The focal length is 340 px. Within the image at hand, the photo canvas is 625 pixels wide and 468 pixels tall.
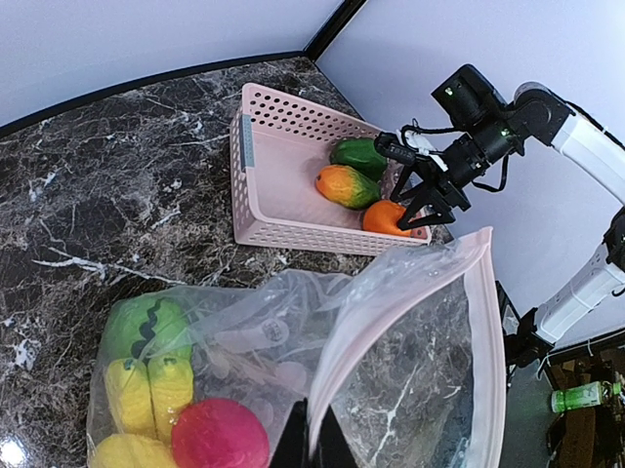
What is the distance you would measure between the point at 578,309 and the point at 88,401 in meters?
0.668

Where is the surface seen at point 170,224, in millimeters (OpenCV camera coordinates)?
(-154, -13, 365)

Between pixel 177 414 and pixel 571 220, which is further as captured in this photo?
pixel 571 220

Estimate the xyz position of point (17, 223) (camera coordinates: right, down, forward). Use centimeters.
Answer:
(-30.1, -1.2, 26.2)

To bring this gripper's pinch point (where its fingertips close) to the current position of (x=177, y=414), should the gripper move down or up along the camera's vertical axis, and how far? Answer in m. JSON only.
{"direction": "down", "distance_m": 0.083}

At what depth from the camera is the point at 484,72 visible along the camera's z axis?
1.771 ft

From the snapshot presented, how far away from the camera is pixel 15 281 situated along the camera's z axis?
0.794 feet

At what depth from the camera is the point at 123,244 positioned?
0.324 metres

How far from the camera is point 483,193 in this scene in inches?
25.95

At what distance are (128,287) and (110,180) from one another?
0.421 ft

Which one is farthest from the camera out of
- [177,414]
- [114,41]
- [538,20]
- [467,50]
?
[467,50]

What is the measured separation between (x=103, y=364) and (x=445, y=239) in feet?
2.127

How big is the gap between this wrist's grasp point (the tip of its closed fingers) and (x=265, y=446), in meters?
0.166

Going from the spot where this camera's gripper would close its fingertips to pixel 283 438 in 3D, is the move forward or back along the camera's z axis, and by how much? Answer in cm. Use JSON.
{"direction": "back", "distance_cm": 2.3}

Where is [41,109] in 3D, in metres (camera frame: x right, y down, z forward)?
(-0.352, -0.169, 0.331)

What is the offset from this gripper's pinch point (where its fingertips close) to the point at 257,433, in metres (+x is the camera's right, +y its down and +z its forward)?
(-0.038, 0.095, 0.129)

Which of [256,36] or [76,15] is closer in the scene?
[76,15]

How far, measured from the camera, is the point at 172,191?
1.253 ft

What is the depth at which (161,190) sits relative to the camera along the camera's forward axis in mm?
374

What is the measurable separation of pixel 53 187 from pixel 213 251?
205 mm

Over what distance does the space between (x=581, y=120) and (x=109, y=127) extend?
584 millimetres

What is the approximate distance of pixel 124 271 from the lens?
31.3cm

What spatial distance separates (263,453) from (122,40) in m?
0.492

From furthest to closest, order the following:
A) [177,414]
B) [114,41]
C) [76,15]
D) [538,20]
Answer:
1. [538,20]
2. [114,41]
3. [76,15]
4. [177,414]

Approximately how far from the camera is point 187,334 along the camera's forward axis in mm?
269

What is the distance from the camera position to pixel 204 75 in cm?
48.9

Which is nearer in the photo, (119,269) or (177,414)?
(177,414)
